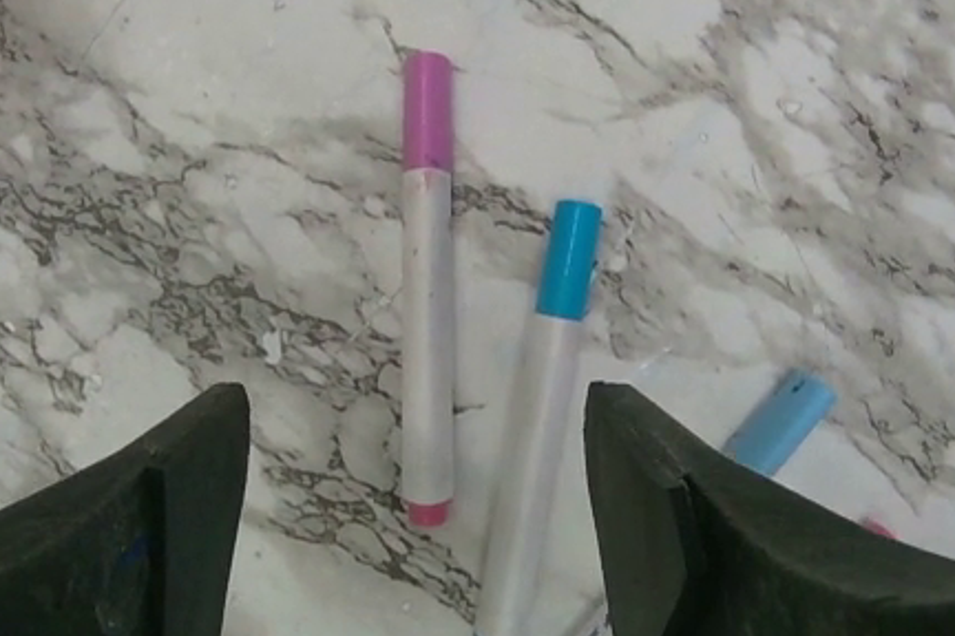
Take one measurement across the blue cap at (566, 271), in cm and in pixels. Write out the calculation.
Actual span ≈ 2.9 cm
Endpoints: (559, 316), (578, 202)
Span in pixels = sqrt((578 - 559)^2 + (316 - 202)^2) = 116 px
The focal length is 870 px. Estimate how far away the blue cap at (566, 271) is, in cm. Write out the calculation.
Distance from the camera = focal length * actual span / span in pixels = 870 * 2.9 / 116 = 21.8 cm
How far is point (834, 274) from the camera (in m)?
0.23
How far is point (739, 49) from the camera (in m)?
0.23
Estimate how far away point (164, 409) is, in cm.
23.8
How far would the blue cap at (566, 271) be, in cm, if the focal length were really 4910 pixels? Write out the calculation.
Distance from the camera = focal length * actual span / span in pixels = 4910 * 2.9 / 116 = 122.8 cm
